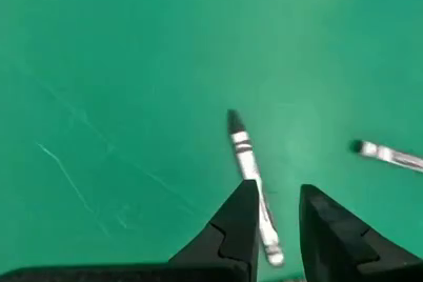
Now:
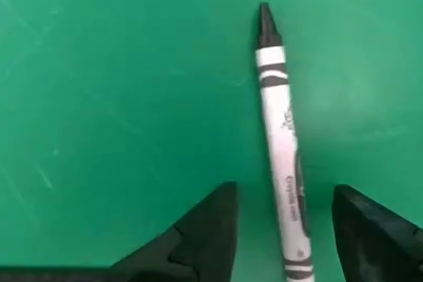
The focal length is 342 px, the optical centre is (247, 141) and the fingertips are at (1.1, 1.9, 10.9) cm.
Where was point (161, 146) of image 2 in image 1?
[186, 192]
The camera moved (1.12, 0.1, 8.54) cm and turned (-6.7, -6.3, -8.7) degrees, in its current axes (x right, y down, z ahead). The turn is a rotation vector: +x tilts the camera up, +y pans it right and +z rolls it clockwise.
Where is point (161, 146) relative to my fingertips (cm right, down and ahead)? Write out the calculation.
Same point in image 1: (186, 192)
Lens distortion: small
Without the rotation = (186, 192) rotated by (6.7, 6.3, 8.7) degrees = (221, 145)
Parallax in x = 221 - 161 = 60 px
Pixels from centre = 221 - 247 = -26 px
Depth = (focal length · move right - pixels from centre · move ahead) / parallax = (342 · 1.12 - (-26) · 8.54) / 60 = (383.04 - (-222.04)) / 60 = 605.08 / 60 = 10.1 cm
Right of the camera = (x - centre x) · depth / focal length = (161 - 247) · 10.1 / 342 = -2.5 cm
Down from the camera = (y - centre y) · depth / focal length = (146 - 141) · 10.1 / 342 = 0.1 cm
Offset = (right, down, depth) - fingertips = (-2.5, 0.1, 10.1) - (1.1, 1.9, 10.9) = (-3.6, -1.8, -0.8) cm
Between the fingers? no
